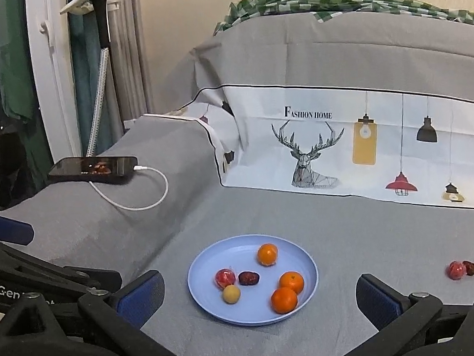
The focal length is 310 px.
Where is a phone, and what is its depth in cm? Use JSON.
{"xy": [93, 169], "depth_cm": 47.7}
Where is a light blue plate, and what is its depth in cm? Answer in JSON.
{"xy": [205, 273], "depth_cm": 49.6}
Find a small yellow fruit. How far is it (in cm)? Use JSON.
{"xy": [232, 294], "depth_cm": 44.0}
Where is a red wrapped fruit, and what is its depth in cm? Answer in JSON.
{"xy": [456, 270], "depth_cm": 44.2}
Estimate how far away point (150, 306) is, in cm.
11.2
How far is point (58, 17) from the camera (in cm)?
80.6
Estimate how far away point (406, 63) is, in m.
0.697
